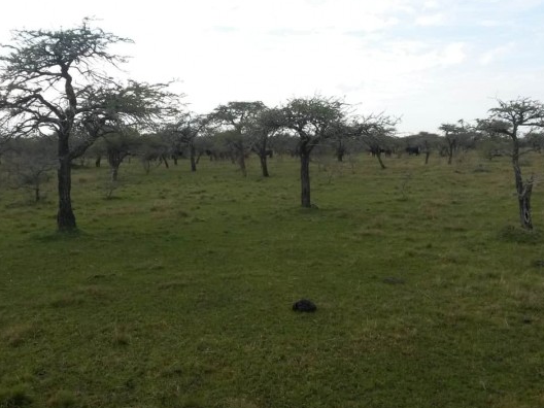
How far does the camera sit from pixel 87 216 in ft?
74.5

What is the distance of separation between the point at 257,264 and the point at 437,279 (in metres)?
4.91

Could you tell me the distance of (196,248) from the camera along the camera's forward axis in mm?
15809

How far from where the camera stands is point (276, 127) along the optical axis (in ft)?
77.8

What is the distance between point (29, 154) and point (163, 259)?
106 ft

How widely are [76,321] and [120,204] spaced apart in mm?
18251

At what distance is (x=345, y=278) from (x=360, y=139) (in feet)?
38.5

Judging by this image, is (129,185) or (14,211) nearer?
(14,211)

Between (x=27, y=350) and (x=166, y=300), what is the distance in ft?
10.5

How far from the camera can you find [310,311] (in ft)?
32.9

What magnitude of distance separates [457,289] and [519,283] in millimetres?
1598

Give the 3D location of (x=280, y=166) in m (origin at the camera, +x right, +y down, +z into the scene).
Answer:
(1.07, -4.61, 58.10)

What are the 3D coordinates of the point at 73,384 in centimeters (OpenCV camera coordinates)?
(-299, 273, 715)

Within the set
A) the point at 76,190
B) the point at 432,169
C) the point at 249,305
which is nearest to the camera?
the point at 249,305

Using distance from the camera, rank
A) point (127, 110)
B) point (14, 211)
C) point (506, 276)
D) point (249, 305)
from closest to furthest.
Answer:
point (249, 305), point (506, 276), point (127, 110), point (14, 211)

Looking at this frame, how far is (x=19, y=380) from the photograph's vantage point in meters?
7.22

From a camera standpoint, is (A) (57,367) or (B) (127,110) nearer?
(A) (57,367)

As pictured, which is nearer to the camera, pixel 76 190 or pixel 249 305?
pixel 249 305

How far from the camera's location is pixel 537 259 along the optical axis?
13.8 metres

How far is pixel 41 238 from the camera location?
17265 mm

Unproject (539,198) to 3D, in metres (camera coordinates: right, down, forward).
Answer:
(14.42, -0.31, 25.99)

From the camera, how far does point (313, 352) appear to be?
820 centimetres

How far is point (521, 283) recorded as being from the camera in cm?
1164
